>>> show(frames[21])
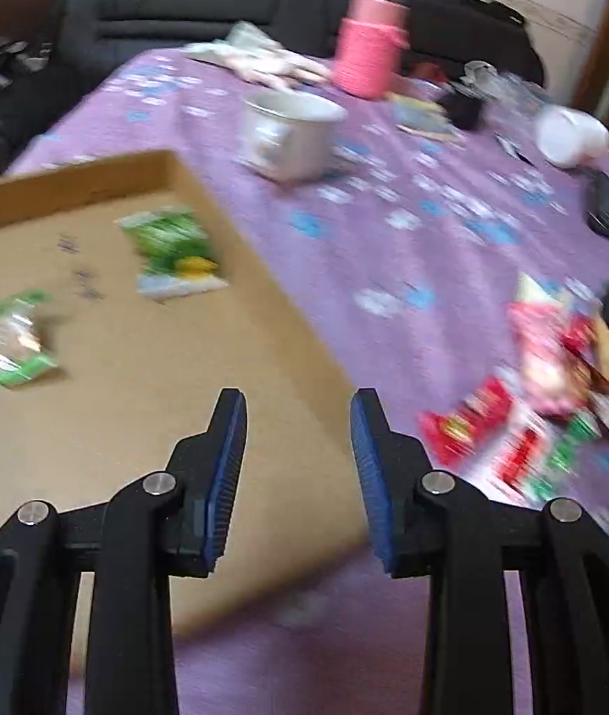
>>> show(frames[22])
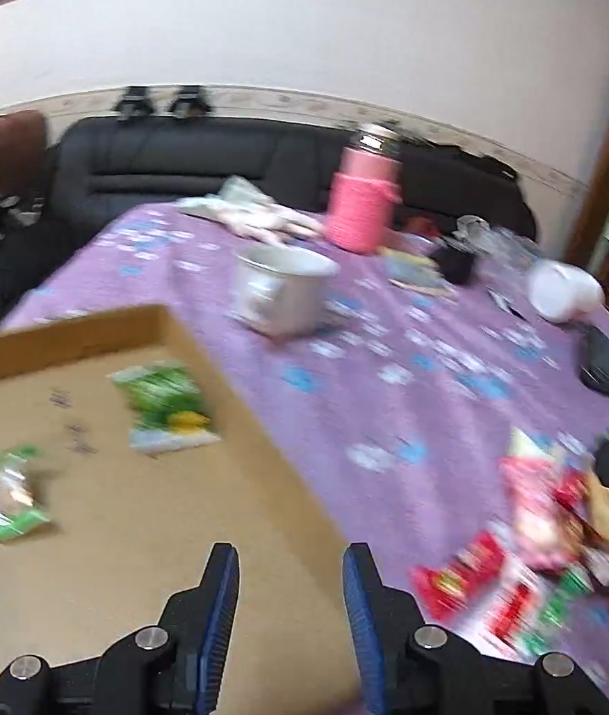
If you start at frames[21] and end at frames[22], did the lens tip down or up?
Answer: up
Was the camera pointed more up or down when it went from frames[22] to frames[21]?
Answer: down
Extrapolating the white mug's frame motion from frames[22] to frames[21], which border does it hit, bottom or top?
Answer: top
